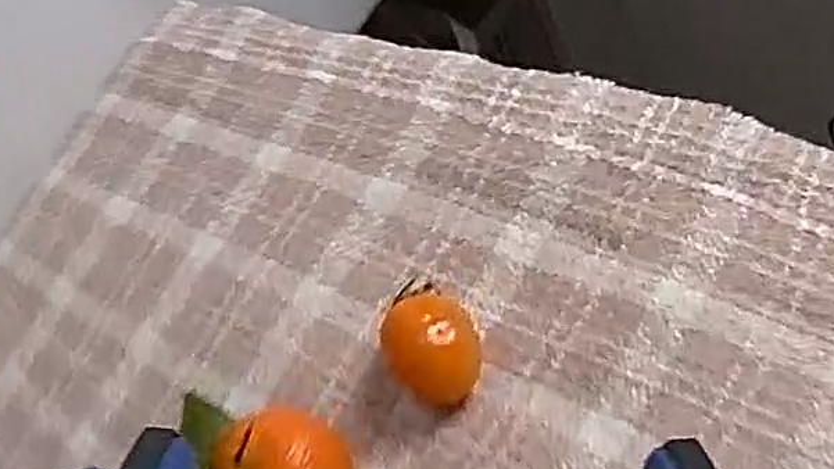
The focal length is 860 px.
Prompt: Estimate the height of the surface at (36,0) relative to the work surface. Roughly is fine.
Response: 4 cm

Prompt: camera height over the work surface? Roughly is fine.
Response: 20 cm

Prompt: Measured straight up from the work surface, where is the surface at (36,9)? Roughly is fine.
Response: 4 cm

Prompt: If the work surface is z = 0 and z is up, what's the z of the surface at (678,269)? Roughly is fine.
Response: 0 cm

